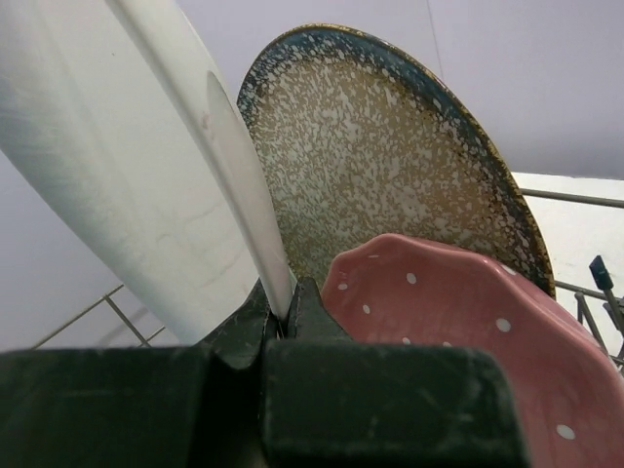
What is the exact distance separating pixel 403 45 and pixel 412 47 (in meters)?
0.019

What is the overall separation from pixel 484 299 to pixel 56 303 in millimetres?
367

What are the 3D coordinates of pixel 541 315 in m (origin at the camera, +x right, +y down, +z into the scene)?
(0.091, 0.030, 0.146)

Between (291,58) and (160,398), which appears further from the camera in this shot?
(291,58)

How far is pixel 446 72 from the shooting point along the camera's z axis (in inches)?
24.08

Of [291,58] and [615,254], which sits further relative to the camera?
[615,254]

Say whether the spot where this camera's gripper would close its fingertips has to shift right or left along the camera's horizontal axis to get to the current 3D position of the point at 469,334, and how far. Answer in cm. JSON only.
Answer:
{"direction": "right", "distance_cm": 8.4}

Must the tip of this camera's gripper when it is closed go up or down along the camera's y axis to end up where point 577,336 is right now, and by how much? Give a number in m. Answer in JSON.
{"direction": "down", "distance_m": 0.019}

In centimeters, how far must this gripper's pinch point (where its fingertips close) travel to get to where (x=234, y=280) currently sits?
5.0

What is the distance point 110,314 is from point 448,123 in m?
0.361

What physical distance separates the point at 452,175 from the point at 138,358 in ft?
0.592

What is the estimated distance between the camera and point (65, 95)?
0.166 meters

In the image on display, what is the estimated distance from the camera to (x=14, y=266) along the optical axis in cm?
33.2

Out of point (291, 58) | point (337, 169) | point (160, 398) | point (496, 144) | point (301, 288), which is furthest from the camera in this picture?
point (496, 144)

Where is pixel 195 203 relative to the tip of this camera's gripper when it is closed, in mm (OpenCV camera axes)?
(-47, -33, 34)

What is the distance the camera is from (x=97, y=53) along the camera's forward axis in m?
0.158

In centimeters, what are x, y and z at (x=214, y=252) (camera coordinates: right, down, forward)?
(-4.5, 0.7, 19.0)

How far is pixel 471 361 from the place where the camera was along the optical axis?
0.033 m

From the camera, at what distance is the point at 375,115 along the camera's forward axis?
0.210 m

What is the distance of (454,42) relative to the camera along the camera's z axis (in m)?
0.574

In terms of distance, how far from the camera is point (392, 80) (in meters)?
0.184

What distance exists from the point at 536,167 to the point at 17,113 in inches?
25.48

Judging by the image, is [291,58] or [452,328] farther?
[291,58]

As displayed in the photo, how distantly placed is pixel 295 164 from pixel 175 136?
13.8 cm

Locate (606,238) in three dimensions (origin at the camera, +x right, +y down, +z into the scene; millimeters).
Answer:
(321, 1, 402)

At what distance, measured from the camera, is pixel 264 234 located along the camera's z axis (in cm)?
10.4

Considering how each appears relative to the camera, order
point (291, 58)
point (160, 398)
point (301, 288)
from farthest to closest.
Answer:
point (291, 58) > point (301, 288) > point (160, 398)
